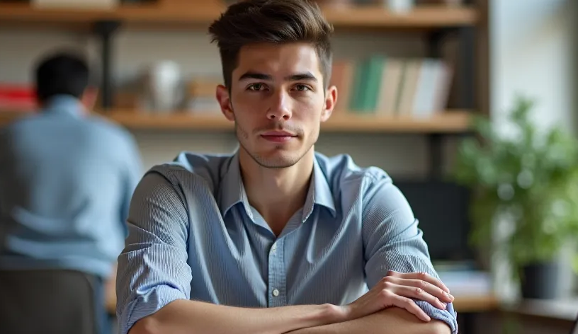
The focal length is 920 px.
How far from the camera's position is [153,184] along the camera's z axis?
1885mm

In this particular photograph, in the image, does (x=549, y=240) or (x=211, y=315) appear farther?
(x=549, y=240)

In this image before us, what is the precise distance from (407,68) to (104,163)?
1.48 meters

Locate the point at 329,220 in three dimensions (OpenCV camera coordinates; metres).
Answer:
(0.09, 0.11, 1.95)

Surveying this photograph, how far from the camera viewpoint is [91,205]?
3.11 m

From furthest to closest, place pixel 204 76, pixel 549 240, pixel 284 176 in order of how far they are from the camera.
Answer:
pixel 204 76
pixel 549 240
pixel 284 176

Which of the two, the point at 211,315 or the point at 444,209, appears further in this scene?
the point at 444,209

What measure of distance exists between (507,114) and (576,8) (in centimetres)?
60

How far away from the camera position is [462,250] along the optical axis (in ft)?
13.1

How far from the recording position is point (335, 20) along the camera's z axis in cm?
394

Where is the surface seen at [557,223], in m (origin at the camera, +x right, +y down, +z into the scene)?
(1.02, 0.22, 3.48)

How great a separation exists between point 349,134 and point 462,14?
75 centimetres

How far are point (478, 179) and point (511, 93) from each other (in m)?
0.53

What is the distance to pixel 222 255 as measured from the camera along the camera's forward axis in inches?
73.7

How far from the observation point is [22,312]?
8.79 feet

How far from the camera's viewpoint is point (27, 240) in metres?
3.10

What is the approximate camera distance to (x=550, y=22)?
3946mm

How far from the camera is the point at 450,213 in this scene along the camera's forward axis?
4.02m

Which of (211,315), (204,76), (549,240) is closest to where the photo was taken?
(211,315)

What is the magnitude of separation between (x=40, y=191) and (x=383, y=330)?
1820 millimetres

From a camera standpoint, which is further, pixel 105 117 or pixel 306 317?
pixel 105 117

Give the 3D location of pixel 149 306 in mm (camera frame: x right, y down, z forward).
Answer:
(-246, 246, 1627)

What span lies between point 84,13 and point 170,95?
0.49 m
